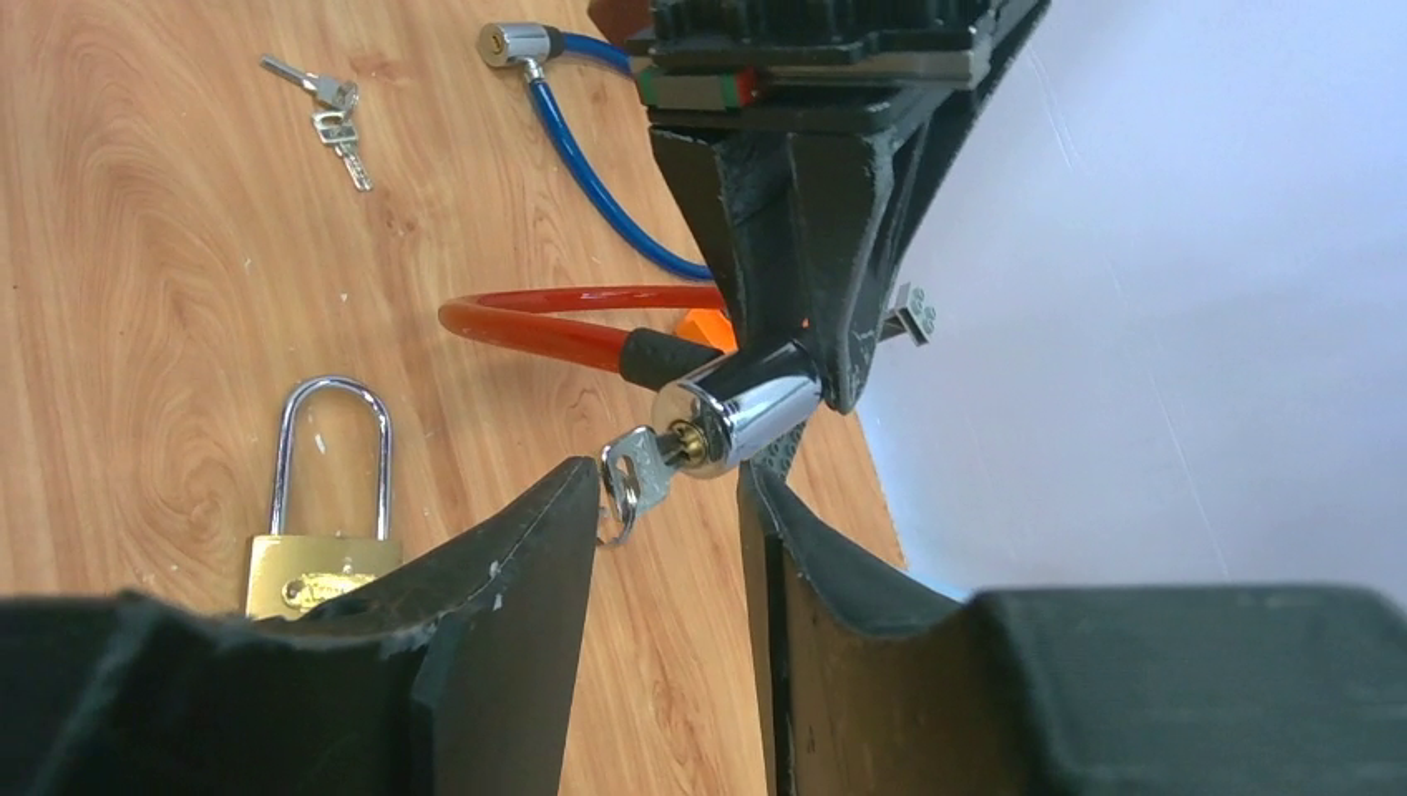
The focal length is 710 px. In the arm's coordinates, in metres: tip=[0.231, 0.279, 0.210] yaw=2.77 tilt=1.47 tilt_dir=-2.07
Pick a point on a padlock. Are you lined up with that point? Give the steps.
Padlock: at (306, 567)
Going straight down, the gripper lands at: (648, 487)
Error right in the picture ≈ -0.003 m
Error up in the picture ≈ 0.017 m (measured parallel to the ground, though from here the point appears below the landing spot)
Picture right, in the arm's axes = (cos(yaw), sin(yaw)) = (cos(2.77), sin(2.77)) = (-0.932, 0.363)
Picture up, in the arm's axes = (-sin(yaw), cos(yaw)) = (-0.363, -0.932)
Move = error right × picture right + error up × picture up = -0.003 × (-0.932, 0.363) + 0.017 × (-0.363, -0.932) = (-0.003, -0.017) m
Goal = tip + move = (0.231, 0.279) + (-0.003, -0.017) = (0.228, 0.262) m
Distance to move = √((-0.003)² + (-0.017)²) = 0.017 m
Lined up (within 0.02 m)? 0.017 < 0.02, so yes
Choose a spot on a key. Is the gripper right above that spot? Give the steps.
Key: at (334, 92)
Going straight down, the gripper lands at: (648, 487)
Error right in the picture ≈ -0.051 m
Error up in the picture ≈ 0.243 m
Picture right, in the arm's axes = (cos(yaw), sin(yaw)) = (cos(2.77), sin(2.77)) = (-0.932, 0.363)
Picture up, in the arm's axes = (-sin(yaw), cos(yaw)) = (-0.363, -0.932)
Move = error right × picture right + error up × picture up = -0.051 × (-0.932, 0.363) + 0.243 × (-0.363, -0.932) = (-0.041, -0.245) m
Goal = tip + move = (0.231, 0.279) + (-0.041, -0.245) = (0.190, 0.034) m
Distance to move = √((-0.041)² + (-0.245)²) = 0.248 m
Lined up (within 0.02 m)? 0.248 ≥ 0.02, so no
